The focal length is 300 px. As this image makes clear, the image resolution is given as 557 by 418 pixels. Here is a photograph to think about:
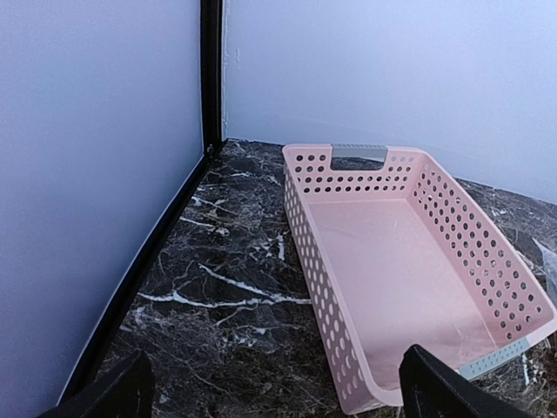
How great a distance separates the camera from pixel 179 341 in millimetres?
239

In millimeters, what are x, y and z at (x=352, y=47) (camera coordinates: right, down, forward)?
(134, -269, 433)

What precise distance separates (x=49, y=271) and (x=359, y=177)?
1.208 ft

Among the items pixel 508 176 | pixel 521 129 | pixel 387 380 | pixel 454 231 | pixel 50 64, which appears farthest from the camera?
pixel 508 176

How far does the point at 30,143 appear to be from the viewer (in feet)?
0.526

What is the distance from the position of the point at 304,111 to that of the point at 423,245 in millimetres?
310

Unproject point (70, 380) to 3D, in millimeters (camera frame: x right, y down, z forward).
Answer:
(-191, 162, 208)

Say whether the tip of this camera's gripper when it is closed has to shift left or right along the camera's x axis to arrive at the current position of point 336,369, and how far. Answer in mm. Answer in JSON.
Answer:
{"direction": "right", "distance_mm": 48}

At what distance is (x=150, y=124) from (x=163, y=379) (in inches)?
11.13

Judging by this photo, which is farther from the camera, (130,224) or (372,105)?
(372,105)

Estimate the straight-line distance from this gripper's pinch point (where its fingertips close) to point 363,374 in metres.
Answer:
0.083

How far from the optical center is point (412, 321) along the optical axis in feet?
0.858

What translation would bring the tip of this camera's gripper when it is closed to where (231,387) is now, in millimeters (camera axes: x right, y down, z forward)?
(-34, 89, 119)

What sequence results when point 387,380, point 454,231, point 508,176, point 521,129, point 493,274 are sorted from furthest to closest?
1. point 508,176
2. point 521,129
3. point 454,231
4. point 493,274
5. point 387,380

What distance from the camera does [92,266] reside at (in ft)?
0.842

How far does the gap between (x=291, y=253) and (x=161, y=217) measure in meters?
0.190

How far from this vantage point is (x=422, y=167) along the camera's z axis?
377mm

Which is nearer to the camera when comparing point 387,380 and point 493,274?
point 387,380

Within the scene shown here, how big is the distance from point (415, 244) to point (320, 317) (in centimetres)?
18.2

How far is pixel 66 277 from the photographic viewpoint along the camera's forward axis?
217mm

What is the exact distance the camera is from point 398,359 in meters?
0.231

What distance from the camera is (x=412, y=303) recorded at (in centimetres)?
27.8

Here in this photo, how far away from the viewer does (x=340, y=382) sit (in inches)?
7.63

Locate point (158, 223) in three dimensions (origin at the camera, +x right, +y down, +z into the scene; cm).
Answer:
(-14.9, 1.7, 37.9)

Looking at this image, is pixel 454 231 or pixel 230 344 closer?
pixel 230 344

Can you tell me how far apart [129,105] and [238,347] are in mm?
266

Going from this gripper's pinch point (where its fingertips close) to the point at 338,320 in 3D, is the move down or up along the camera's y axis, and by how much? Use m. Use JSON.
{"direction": "down", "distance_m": 0.021}
